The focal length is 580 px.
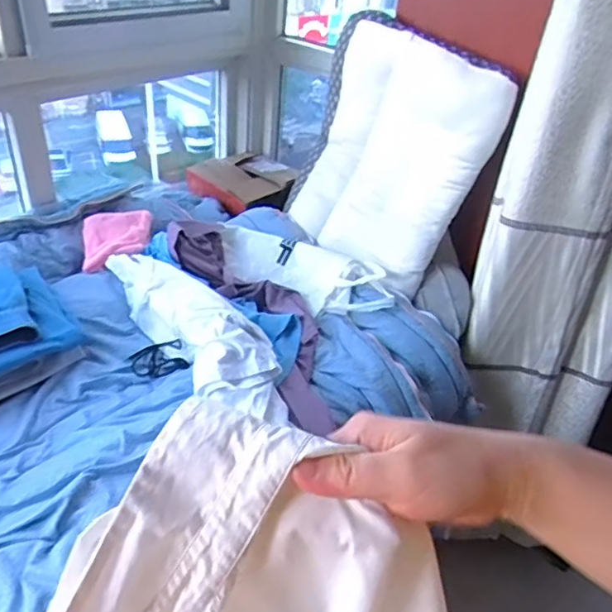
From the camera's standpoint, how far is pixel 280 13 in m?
1.554

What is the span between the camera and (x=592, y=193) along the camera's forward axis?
1.093m

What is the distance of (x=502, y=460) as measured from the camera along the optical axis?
296mm

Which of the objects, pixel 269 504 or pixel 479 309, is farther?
pixel 479 309

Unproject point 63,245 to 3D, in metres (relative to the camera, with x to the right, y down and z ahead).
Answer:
(-0.550, -0.138, 1.304)

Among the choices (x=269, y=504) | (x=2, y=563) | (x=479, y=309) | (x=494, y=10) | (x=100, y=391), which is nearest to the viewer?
(x=269, y=504)

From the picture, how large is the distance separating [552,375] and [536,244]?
0.374 m

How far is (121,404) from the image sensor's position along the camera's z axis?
1.011 m

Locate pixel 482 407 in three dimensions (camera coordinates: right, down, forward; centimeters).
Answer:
(38.8, 22.3, 126.9)

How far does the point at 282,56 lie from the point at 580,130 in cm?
90.9

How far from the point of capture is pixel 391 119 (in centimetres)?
127.4

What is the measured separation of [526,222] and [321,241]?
0.477m

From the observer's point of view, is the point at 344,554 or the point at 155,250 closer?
the point at 344,554

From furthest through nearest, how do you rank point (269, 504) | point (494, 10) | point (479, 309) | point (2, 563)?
point (479, 309) → point (494, 10) → point (2, 563) → point (269, 504)

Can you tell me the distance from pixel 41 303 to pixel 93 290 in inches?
4.78

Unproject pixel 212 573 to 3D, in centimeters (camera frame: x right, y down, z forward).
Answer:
(-4.7, 13.5, 29.2)

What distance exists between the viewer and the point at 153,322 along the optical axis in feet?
3.770

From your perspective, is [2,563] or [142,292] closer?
[2,563]

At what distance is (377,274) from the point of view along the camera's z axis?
1236 millimetres

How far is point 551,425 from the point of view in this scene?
1414 mm

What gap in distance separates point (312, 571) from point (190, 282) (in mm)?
863

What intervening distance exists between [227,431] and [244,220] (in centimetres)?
111.4

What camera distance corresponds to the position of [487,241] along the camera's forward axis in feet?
4.033
